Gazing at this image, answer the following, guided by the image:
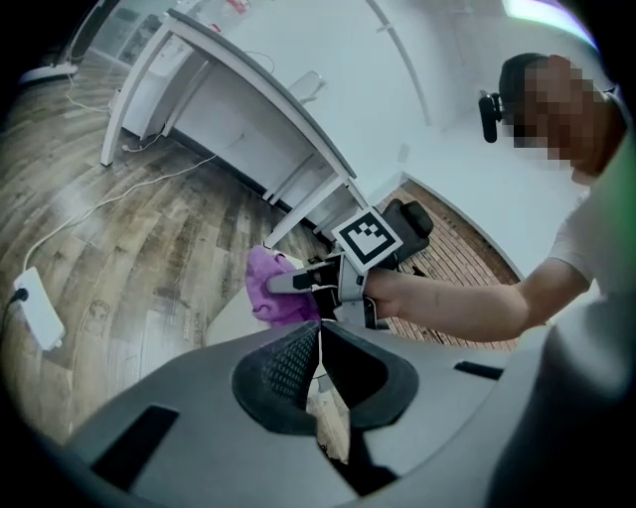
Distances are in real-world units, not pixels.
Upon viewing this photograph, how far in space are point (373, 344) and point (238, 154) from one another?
1541 millimetres

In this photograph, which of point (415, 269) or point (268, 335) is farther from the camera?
point (415, 269)

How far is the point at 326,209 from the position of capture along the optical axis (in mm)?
1854

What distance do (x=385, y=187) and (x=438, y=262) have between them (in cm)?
106.7

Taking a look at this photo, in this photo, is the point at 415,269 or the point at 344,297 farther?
the point at 415,269

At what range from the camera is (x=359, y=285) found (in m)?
0.164

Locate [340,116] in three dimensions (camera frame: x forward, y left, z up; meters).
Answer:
(1.095, -0.205, 1.184)

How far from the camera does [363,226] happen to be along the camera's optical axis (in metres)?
0.181

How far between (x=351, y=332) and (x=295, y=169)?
5.065 feet

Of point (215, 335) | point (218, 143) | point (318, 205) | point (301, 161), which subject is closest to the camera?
point (215, 335)

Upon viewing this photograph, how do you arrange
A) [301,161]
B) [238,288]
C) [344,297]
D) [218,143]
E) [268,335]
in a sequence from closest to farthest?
[268,335] < [344,297] < [238,288] < [218,143] < [301,161]

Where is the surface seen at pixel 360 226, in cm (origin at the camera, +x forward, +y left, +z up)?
(18.1, -5.3, 2.7)

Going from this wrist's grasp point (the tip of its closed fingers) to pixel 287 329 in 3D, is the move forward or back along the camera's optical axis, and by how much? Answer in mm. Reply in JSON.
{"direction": "back", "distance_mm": 21}

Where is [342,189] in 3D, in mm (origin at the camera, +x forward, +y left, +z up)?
(1676, -288, 689)

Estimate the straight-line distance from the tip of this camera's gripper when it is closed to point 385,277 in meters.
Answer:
0.107

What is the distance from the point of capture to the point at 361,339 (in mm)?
75

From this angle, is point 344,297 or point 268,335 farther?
point 344,297

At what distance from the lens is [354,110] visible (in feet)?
3.529

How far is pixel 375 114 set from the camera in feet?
3.707

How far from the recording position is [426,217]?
112.3cm

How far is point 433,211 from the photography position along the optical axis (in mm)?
1331

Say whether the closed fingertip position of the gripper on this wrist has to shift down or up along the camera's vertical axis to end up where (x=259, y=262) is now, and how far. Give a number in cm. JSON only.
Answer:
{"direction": "up", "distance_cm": 3.0}

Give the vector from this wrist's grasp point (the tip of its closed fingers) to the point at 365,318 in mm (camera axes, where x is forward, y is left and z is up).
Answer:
(64, -51, -35)

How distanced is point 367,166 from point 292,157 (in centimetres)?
81.4

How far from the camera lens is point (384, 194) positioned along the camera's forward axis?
1.765m

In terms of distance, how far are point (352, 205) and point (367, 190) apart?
0.259 m

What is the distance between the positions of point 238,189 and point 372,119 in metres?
1.426
